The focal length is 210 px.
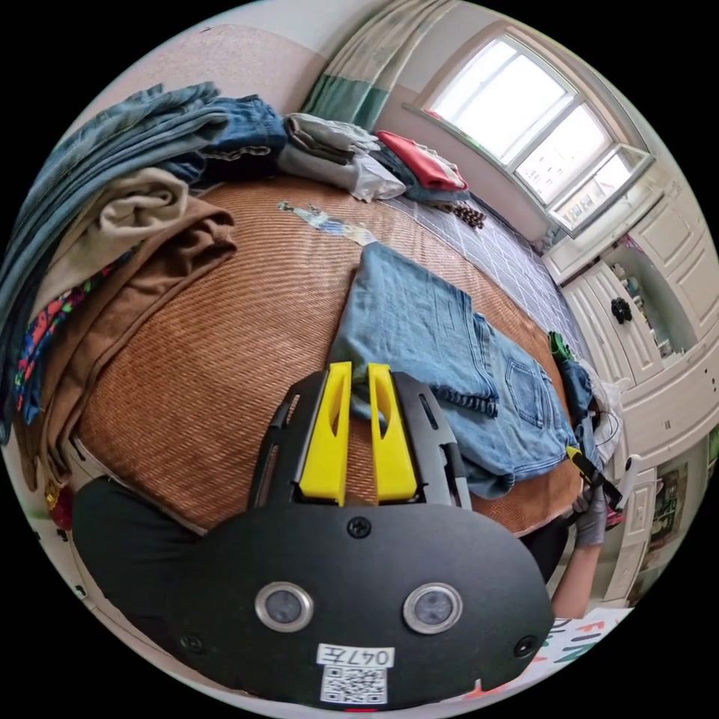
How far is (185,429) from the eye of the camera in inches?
8.00

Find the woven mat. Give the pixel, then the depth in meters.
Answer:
[225,337], 0.266 meters

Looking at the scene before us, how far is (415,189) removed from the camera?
798mm

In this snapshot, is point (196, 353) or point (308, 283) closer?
point (196, 353)

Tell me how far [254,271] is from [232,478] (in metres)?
0.333

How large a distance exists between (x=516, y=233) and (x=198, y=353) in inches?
159.77

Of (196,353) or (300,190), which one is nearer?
(196,353)

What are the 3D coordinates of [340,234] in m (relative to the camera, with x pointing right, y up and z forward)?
(-0.055, 0.350, 0.498)

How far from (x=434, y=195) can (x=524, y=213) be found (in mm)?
2804

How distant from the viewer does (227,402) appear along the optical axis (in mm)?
237

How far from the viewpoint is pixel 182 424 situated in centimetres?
20.3

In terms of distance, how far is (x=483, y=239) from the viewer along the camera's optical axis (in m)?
1.282

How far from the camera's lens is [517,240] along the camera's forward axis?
2.331 metres

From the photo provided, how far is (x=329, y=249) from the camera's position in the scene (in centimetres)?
45.3

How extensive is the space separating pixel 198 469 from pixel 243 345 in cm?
17.9

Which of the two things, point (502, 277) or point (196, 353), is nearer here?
point (196, 353)

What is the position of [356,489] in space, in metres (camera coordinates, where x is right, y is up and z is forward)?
(-0.007, -0.179, 0.276)

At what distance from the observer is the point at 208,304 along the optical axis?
10.74 inches
